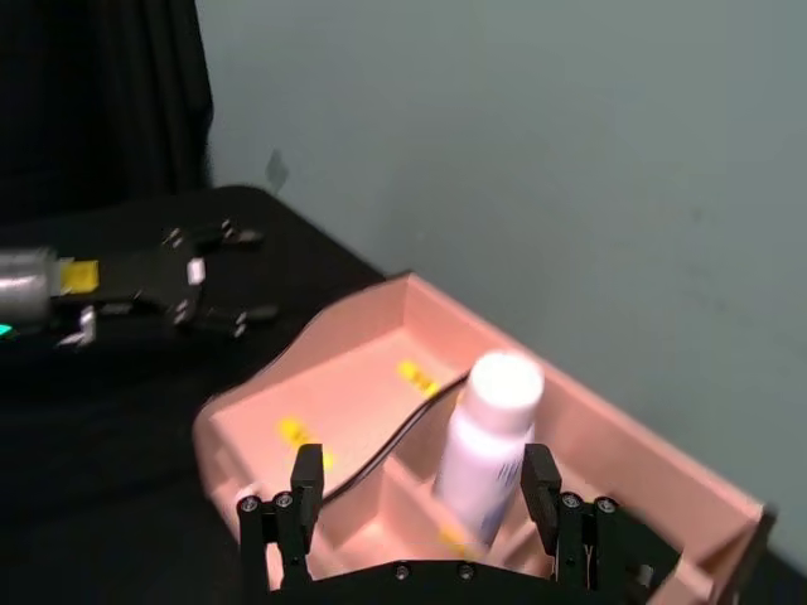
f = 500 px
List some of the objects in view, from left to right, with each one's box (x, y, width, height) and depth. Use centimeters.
- pink storage box: [194, 275, 579, 330]; 40.0 cm
- white bottle: [434, 350, 111, 196]; 23.2 cm

